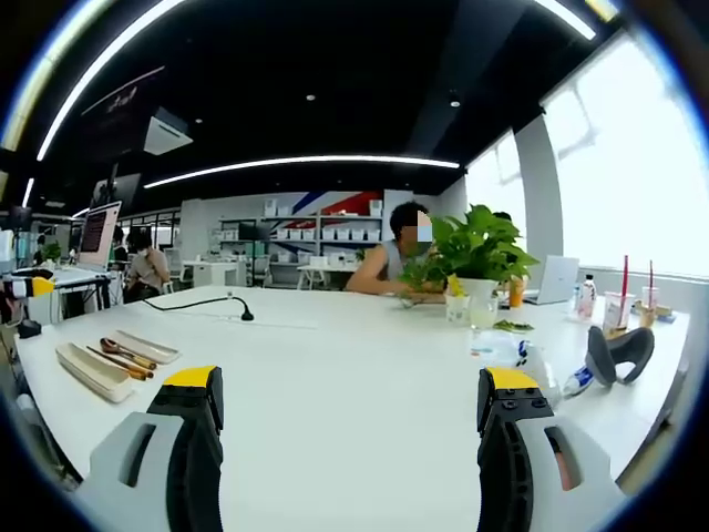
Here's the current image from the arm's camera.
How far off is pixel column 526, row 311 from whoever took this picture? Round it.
Its depth is about 68 cm.

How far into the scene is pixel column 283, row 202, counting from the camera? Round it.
Somewhere near 534 cm.

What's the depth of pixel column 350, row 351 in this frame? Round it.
About 44 cm from the camera.

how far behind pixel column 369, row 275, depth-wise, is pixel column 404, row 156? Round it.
Around 247 cm deeper.

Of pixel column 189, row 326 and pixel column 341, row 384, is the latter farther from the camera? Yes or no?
no

